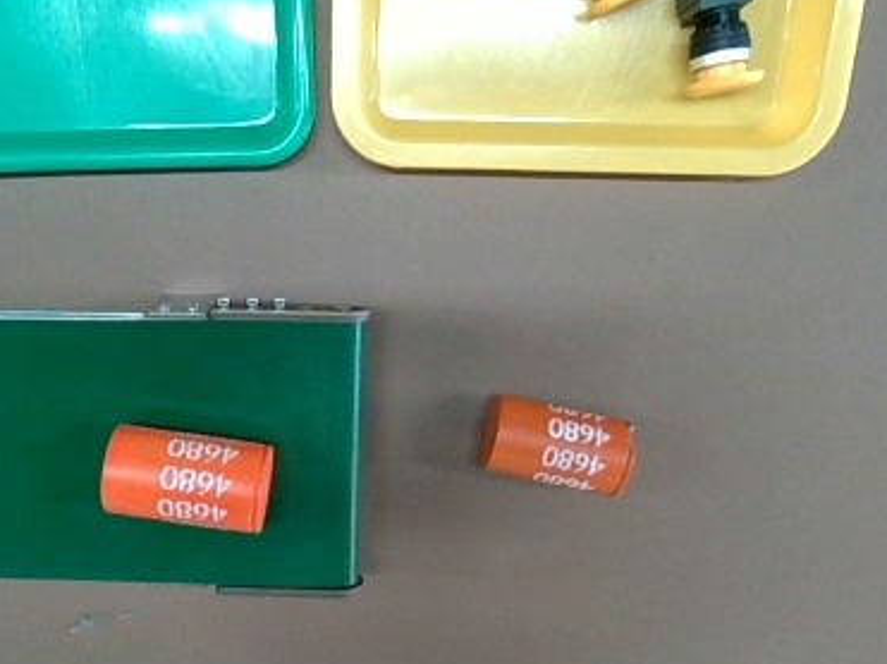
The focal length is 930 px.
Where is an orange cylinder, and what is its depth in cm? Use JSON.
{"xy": [175, 478], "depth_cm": 47.3}
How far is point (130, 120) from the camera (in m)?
0.511
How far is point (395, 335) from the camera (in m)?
0.543
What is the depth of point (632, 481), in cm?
56.4
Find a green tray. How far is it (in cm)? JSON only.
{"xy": [139, 39], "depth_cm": 49.9}
